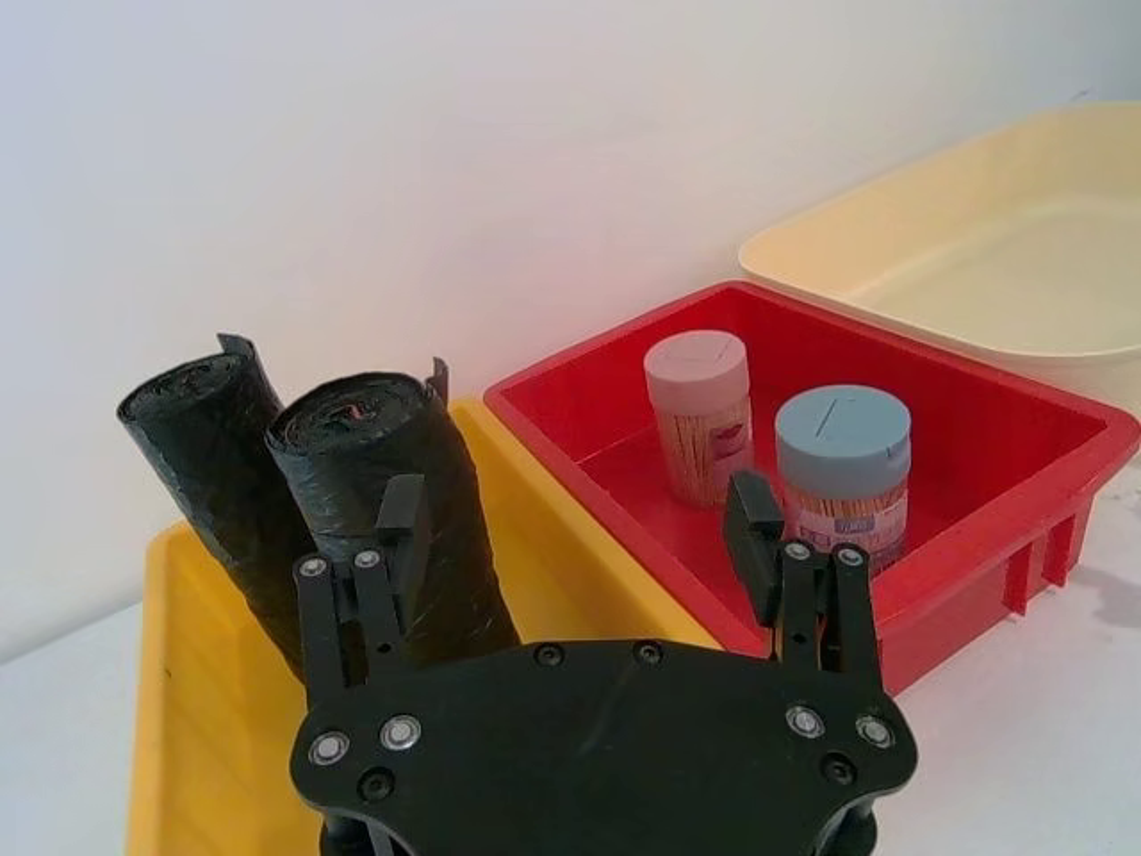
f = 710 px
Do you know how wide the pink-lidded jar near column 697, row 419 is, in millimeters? ~47 mm.
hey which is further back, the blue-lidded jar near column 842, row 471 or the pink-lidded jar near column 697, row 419 The pink-lidded jar.
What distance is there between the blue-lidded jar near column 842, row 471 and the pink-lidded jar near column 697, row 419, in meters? ~0.092 m.
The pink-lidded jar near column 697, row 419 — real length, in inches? ~3.6 in.
